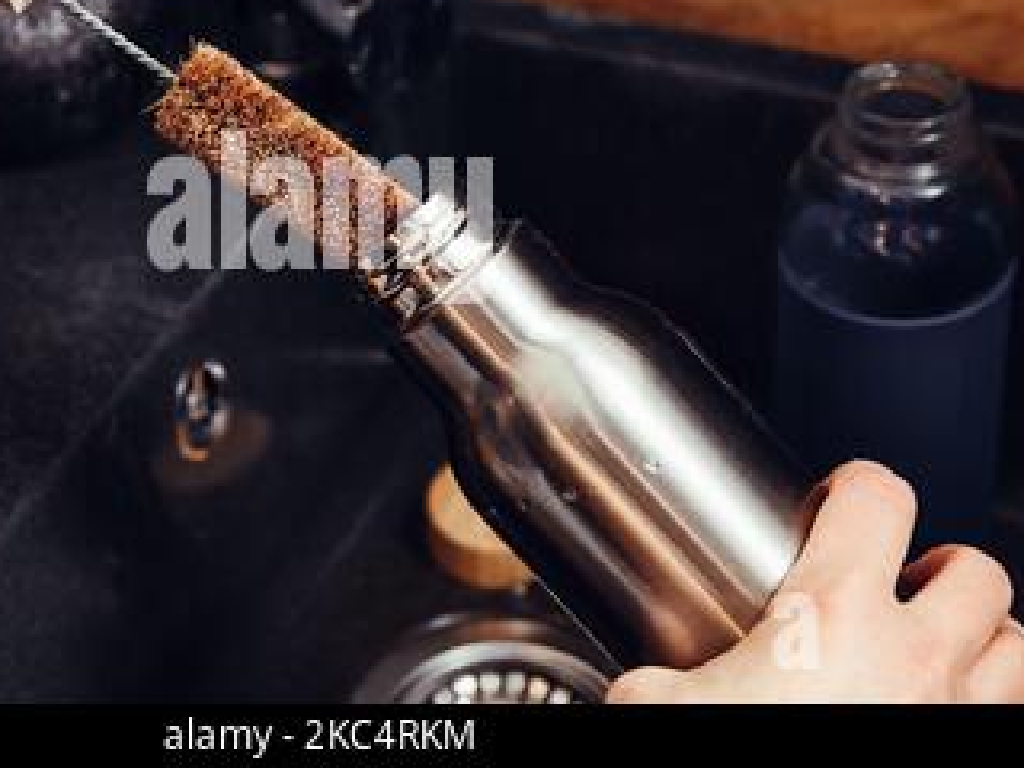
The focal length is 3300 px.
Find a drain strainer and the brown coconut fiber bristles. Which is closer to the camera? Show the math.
Drain strainer: pixel (484, 667), depth ≈ 140.1 cm
Brown coconut fiber bristles: pixel (280, 136), depth ≈ 107.4 cm
Compare the depths: 107.4 < 140.1
Closer to the camera: brown coconut fiber bristles
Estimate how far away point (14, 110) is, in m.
1.379
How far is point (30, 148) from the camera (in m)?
1.405
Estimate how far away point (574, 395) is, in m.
1.085
